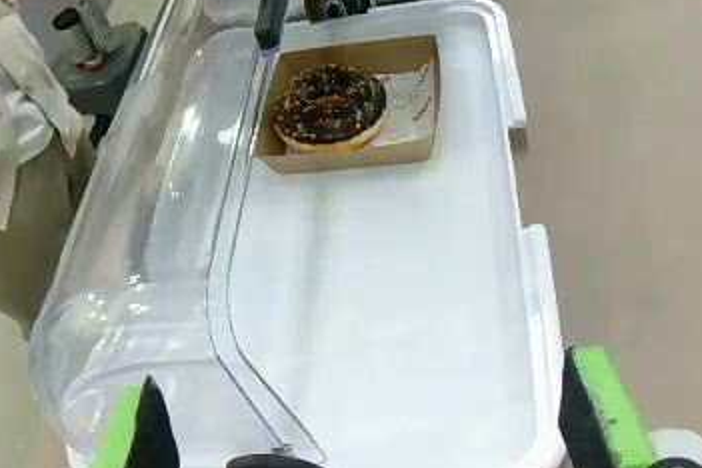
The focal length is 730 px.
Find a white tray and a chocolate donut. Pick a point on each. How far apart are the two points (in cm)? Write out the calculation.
White tray: pixel (395, 305), depth ~ 46.6 cm
Chocolate donut: pixel (333, 105), depth ~ 58.1 cm
Gap across the image ~ 14.5 cm
Depth gap = 58.1 - 46.6 = 11.5 cm
Distance = sqrt(gap across the image**2 + depth gap**2) = sqrt(14.5**2 + 11.5**2) = 18.5 cm
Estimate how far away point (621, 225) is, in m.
0.466
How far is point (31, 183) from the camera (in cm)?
78.8
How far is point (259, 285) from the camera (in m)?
0.506
